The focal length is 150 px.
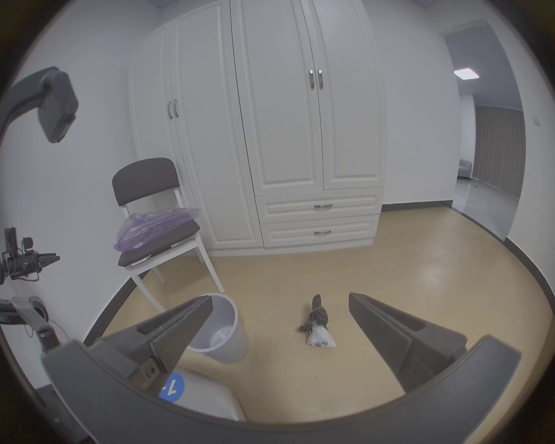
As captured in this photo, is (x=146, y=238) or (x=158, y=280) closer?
(x=146, y=238)

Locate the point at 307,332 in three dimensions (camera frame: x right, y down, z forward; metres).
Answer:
(0.118, 0.432, 0.502)

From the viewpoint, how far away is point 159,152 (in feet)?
2.420

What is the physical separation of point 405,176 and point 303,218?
1.300 metres

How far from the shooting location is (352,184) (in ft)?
2.620

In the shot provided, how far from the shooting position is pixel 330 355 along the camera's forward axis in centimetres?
44.6

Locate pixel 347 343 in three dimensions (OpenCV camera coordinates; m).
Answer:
(0.285, 0.493, 0.473)

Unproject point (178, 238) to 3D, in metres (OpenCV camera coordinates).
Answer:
(-0.408, 0.068, 0.549)

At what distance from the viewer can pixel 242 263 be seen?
101.7cm

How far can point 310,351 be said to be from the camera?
473 mm

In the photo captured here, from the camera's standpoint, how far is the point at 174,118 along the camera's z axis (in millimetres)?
649

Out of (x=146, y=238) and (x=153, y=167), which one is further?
(x=153, y=167)

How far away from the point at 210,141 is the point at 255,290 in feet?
2.842

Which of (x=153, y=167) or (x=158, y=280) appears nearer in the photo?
(x=153, y=167)

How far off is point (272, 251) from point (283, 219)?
0.898 feet

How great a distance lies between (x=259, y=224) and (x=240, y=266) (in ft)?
1.069

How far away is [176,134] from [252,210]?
65.3 cm

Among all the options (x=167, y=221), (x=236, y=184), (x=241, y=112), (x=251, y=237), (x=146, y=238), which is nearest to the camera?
(x=146, y=238)

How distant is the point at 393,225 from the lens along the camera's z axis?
117.7 centimetres

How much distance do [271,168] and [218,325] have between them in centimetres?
81.7

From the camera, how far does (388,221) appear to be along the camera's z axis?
1256 millimetres

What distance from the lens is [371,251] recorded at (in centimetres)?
94.8

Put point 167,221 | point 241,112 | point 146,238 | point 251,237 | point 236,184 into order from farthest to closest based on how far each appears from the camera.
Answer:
point 251,237 → point 236,184 → point 241,112 → point 167,221 → point 146,238
